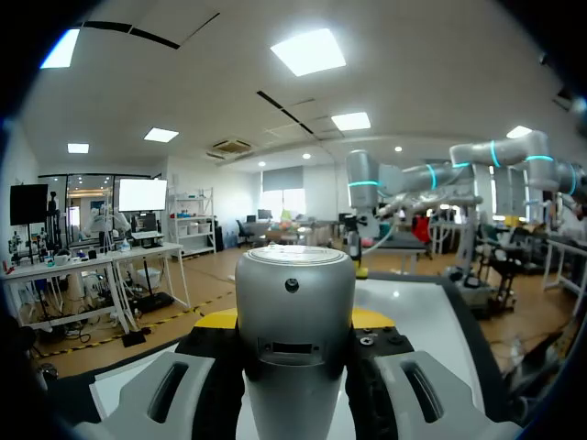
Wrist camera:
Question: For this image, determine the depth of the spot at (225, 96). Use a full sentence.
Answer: The distance from the camera to the spot at (225, 96) is 2.04 m.

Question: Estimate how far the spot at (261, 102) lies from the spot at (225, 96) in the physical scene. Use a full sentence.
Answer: The spot at (261, 102) lies at a distance from the spot at (225, 96) of about 0.54 m.

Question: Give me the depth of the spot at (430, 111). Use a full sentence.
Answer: In camera coordinates, the spot at (430, 111) has a depth of 2.13 m.

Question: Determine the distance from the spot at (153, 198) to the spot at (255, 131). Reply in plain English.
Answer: Straight-line distance, the spot at (153, 198) to the spot at (255, 131): 2.35 m.

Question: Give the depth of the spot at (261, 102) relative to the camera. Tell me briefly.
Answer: The depth of the spot at (261, 102) is 2.32 m.

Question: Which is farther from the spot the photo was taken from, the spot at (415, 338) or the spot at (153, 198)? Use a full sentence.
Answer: Between the spot at (415, 338) and the spot at (153, 198), the greater distance from the camera belongs to the spot at (153, 198).

